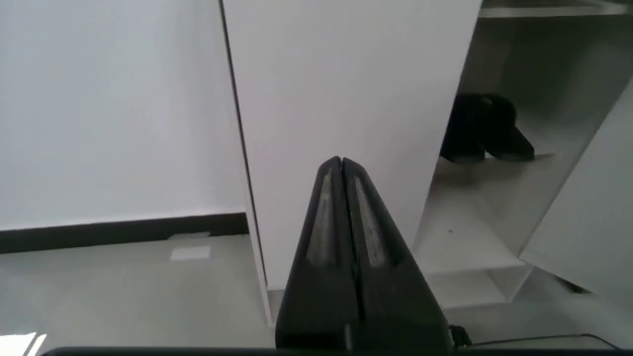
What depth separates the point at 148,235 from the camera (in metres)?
0.741

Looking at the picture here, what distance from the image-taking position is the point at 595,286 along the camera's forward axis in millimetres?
496

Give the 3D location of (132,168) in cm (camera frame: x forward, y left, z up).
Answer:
(63.3, 36.1, 2.7)

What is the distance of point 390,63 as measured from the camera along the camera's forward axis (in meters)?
0.323

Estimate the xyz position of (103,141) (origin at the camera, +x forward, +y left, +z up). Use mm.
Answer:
(590, 391, 75)

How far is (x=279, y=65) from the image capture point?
1.022ft

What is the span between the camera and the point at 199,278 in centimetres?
67.3

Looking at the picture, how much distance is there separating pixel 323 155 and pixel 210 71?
0.931 feet

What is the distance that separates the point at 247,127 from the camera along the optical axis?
13.66 inches

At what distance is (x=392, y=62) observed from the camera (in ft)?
1.059

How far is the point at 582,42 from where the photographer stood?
434 millimetres

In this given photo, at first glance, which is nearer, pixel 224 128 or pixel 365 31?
pixel 365 31

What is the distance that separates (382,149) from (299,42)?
0.158 metres

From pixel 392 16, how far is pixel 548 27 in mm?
362

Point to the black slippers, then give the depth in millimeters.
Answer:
[485,129], 500 millimeters

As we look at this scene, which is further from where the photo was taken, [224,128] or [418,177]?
[224,128]

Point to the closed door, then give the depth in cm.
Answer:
(346, 79), 32.8 cm

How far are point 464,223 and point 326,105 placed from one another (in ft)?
1.404
